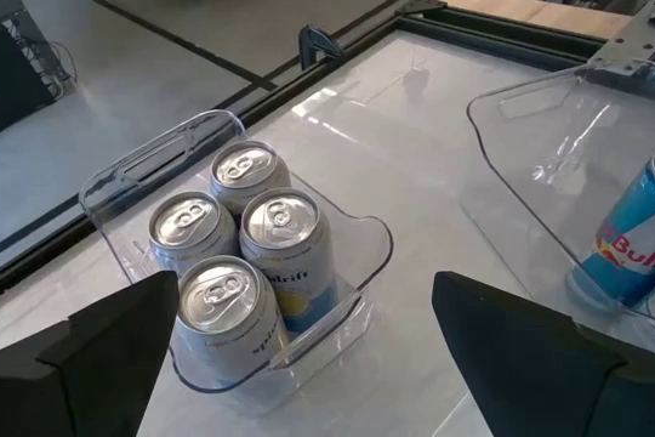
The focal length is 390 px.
Prompt: In this photo, with respect to the silver can seen at (x=193, y=234), does the blue can seen at (x=619, y=277) appear left or right?
Response: right

Prompt: Would moving the gripper ahead by 20 cm leave its fingertips short of the silver can seen at (x=193, y=234)? Reply YES or NO.
Response: NO

